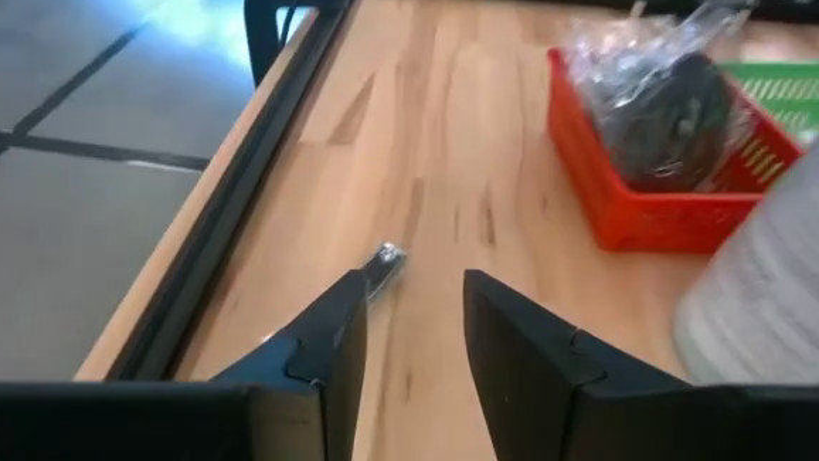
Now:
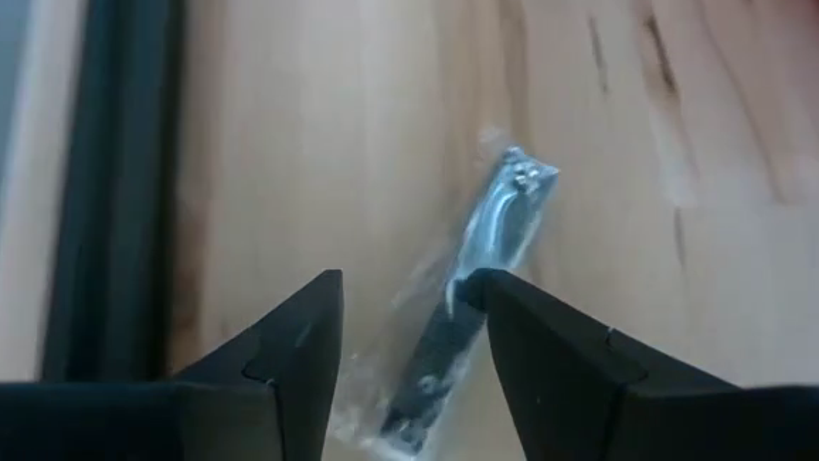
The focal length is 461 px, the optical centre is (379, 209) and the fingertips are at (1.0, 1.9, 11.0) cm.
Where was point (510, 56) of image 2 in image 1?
[411, 217]
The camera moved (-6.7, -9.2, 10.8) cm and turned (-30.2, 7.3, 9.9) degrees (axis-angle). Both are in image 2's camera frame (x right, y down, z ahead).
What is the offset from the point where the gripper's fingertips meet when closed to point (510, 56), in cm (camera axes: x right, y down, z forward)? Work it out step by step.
Match in image 1: (411, 217)
Lens distortion: small
Without the rotation = (411, 217) rotated by (30.2, -7.3, -9.9) degrees = (329, -49)
Disparity in x = 329 - 510 = -181 px
Pixels from centre = 329 - 379 = -50 px
Depth = (focal length * move right - pixels from centre * move ahead) / disparity = (461 * (-6.7) - (-50) * 10.8) / (-181) = (-3088.7 - (-540)) / (-181) = -2548.7 / (-181) = 14.1 cm
Right of the camera = (x - centre x) * depth / focal length = (510 - 379) * 14.1 / 461 = 4.0 cm
Down from the camera = (y - centre y) * depth / focal length = (56 - 209) * 14.1 / 461 = -4.7 cm
From the fingertips = (right, down, depth) - fingertips = (4.0, -4.7, 14.1) - (1.0, 1.9, 11.0) = (3.0, -6.6, 3.1) cm
Between the fingers? no
